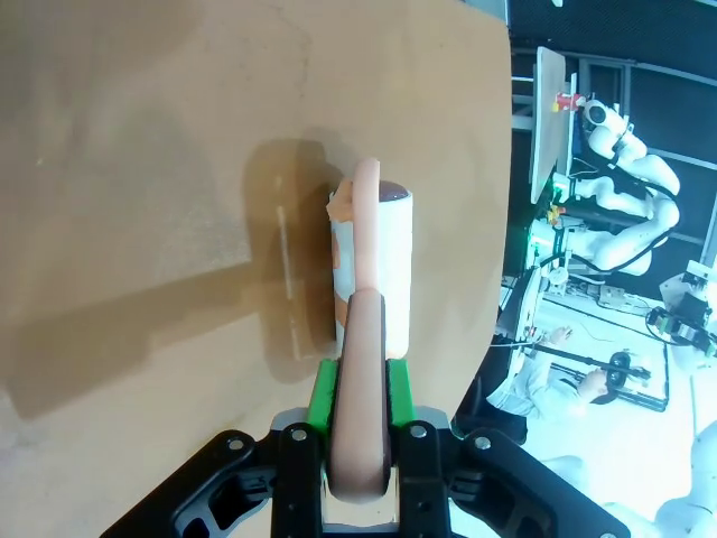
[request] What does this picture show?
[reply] A black gripper with green parts on its fingers holds a pinkish-brown handle with a white cylinder at its end over a tan surface, with white robot arms in the bright room behind.
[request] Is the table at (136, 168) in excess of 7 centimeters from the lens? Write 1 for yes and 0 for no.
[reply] 1
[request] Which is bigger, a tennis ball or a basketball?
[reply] A basketball is bigger than a tennis ball.
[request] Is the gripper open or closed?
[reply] Closed around a handle
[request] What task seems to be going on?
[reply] The gripper seems to be handling a roller-like tool over a tan surface.
